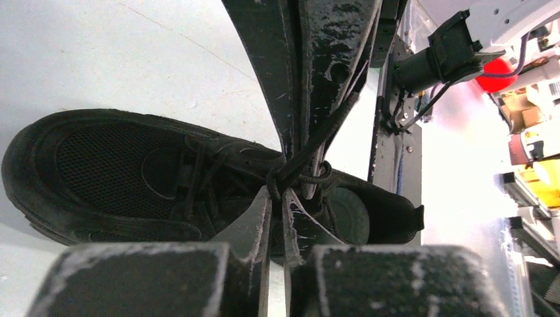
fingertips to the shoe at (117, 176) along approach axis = 6 millimetres
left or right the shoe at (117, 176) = Left
